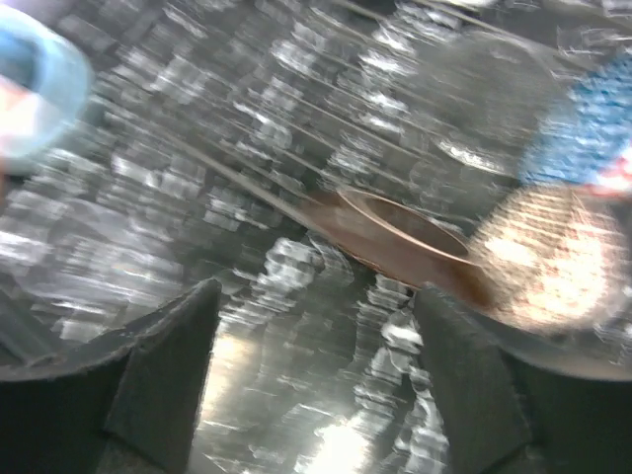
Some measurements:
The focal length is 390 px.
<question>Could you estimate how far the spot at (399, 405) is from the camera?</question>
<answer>33.4 centimetres.</answer>
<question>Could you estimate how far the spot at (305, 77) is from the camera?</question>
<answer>45.7 centimetres.</answer>
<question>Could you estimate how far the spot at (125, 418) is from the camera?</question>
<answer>7.5 centimetres.</answer>
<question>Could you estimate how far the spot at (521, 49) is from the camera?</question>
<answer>41.9 centimetres.</answer>
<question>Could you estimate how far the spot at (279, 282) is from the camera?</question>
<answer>38.6 centimetres.</answer>
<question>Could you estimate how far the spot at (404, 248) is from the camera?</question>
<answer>23.8 centimetres.</answer>
